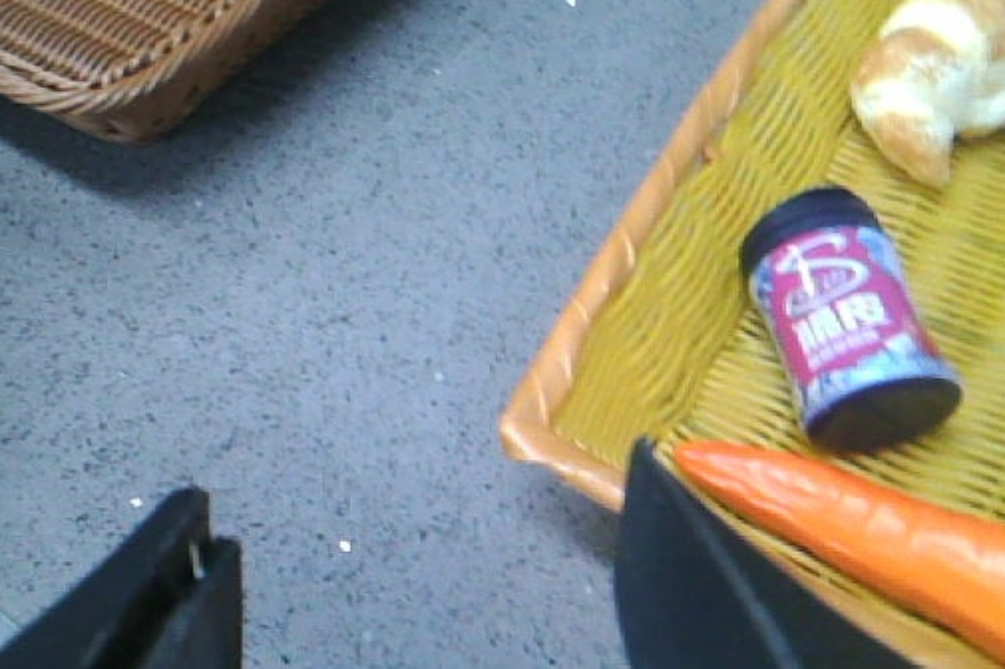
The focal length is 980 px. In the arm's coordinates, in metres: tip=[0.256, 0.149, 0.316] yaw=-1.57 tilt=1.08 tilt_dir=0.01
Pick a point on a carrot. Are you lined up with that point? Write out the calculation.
Carrot: at (964, 570)
Going straight down, the gripper lands: below the picture
Gap right in the picture ≈ 0.146 m
Gap up in the picture ≈ 0.067 m
Picture right, in the arm's axes = (cos(yaw), sin(yaw)) = (cos(-1.57), sin(-1.57)) = (0.001, -1.000)
Picture up, in the arm's axes = (-sin(yaw), cos(yaw)) = (1.000, 0.001)
Move = gap right × picture right + gap up × picture up = 0.146 × (0.001, -1.000) + 0.067 × (1.000, 0.001) = (0.067, -0.146) m
Goal = tip + move = (0.256, 0.149) + (0.067, -0.146) = (0.323, 0.003) m
Length of the move = √(0.067² + (-0.146)²) = 0.161 m
Lined up (within 0.02 m)? 0.161 ≥ 0.02, so no
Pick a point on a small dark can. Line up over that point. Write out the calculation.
Small dark can: at (872, 381)
Going straight down, the gripper lands: below the picture
Gap right in the picture ≈ 0.132 m
Gap up in the picture ≈ 0.118 m
Picture right, in the arm's axes = (cos(yaw), sin(yaw)) = (cos(-1.57), sin(-1.57)) = (0.001, -1.000)
Picture up, in the arm's axes = (-sin(yaw), cos(yaw)) = (1.000, 0.001)
Move = gap right × picture right + gap up × picture up = 0.132 × (0.001, -1.000) + 0.118 × (1.000, 0.001) = (0.118, -0.132) m
Goal = tip + move = (0.256, 0.149) + (0.118, -0.132) = (0.374, 0.017) m
Length of the move = √(0.118² + (-0.132)²) = 0.177 m
Already lined up (within 0.02 m)? 0.177 ≥ 0.02, so no
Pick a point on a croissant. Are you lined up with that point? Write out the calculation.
Croissant: at (952, 68)
Going straight down, the gripper lands: below the picture
Gap right in the picture ≈ 0.203 m
Gap up in the picture ≈ 0.258 m
Picture right, in the arm's axes = (cos(yaw), sin(yaw)) = (cos(-1.57), sin(-1.57)) = (0.001, -1.000)
Picture up, in the arm's axes = (-sin(yaw), cos(yaw)) = (1.000, 0.001)
Move = gap right × picture right + gap up × picture up = 0.203 × (0.001, -1.000) + 0.258 × (1.000, 0.001) = (0.258, -0.203) m
Goal = tip + move = (0.256, 0.149) + (0.258, -0.203) = (0.514, -0.054) m
Length of the move = √(0.258² + (-0.203)²) = 0.328 m
Lined up (within 0.02 m)? 0.328 ≥ 0.02, so no
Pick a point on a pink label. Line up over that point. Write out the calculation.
Pink label: at (840, 307)
Going straight down, the gripper lands: below the picture
Gap right in the picture ≈ 0.130 m
Gap up in the picture ≈ 0.145 m
Picture right, in the arm's axes = (cos(yaw), sin(yaw)) = (cos(-1.57), sin(-1.57)) = (0.001, -1.000)
Picture up, in the arm's axes = (-sin(yaw), cos(yaw)) = (1.000, 0.001)
Move = gap right × picture right + gap up × picture up = 0.130 × (0.001, -1.000) + 0.145 × (1.000, 0.001) = (0.145, -0.130) m
Goal = tip + move = (0.256, 0.149) + (0.145, -0.130) = (0.401, 0.019) m
Length of the move = √(0.145² + (-0.130)²) = 0.195 m
Already lined up (within 0.02 m)? 0.195 ≥ 0.02, so no
